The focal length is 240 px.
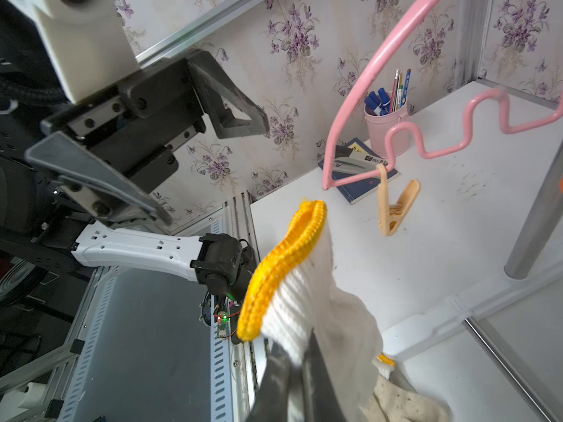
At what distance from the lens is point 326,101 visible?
645 millimetres

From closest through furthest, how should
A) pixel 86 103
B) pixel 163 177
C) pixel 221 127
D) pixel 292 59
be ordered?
pixel 86 103 < pixel 163 177 < pixel 221 127 < pixel 292 59

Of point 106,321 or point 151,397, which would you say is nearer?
point 151,397

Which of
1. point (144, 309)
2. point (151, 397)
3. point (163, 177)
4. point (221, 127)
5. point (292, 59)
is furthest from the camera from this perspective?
point (144, 309)

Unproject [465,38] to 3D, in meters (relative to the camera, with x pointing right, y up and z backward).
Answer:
(0.493, 0.431, -0.606)

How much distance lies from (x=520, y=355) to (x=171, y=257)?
1.647 feet

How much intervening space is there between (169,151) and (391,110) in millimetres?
524

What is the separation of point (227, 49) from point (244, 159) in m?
0.256

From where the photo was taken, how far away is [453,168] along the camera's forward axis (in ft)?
1.590

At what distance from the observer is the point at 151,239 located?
1.334 ft

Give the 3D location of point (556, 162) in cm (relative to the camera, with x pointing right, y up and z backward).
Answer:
(22.0, 3.6, -17.8)

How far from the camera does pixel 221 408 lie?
0.395 meters

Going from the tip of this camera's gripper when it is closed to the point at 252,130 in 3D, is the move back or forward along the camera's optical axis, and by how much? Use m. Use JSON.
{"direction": "forward", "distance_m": 0.094}

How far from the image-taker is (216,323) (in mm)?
496

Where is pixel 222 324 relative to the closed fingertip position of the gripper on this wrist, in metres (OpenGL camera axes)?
(-0.120, -0.159, -0.383)

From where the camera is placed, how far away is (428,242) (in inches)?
16.38

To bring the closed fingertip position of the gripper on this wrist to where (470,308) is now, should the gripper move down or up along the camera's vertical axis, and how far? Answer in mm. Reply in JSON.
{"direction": "down", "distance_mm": 71}

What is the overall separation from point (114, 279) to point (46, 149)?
0.745 m

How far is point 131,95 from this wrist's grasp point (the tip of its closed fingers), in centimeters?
16.7

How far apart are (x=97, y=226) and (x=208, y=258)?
18.2cm

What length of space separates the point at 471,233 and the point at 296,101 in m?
0.482

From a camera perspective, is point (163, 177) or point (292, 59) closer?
point (163, 177)

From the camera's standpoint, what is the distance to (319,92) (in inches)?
24.66

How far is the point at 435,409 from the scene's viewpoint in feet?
0.909

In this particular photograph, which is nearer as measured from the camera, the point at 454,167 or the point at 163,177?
the point at 163,177

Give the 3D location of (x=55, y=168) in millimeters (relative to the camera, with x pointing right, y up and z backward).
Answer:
(-122, 21, -134)

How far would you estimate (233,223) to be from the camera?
2.225 feet
